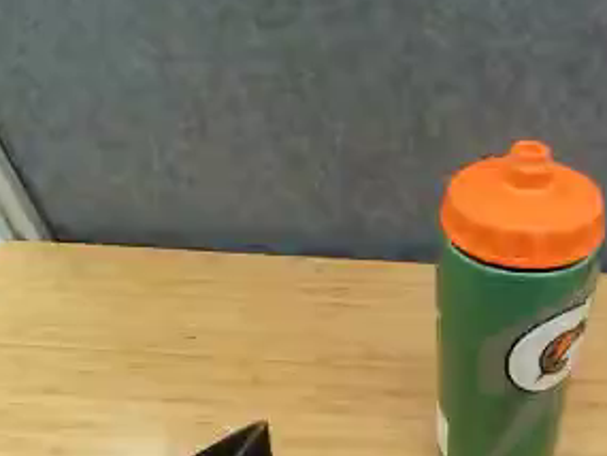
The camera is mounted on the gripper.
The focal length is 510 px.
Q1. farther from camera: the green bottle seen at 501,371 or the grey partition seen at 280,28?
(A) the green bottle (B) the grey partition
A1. B

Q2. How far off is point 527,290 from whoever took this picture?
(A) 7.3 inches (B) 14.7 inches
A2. A

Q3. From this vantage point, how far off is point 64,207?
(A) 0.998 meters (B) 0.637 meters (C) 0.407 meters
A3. B

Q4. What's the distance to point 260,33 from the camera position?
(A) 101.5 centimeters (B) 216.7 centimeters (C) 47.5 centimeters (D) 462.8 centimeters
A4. C

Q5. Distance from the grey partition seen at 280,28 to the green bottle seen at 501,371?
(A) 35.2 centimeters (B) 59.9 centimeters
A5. A

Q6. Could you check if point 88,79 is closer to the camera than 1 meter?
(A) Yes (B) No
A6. A

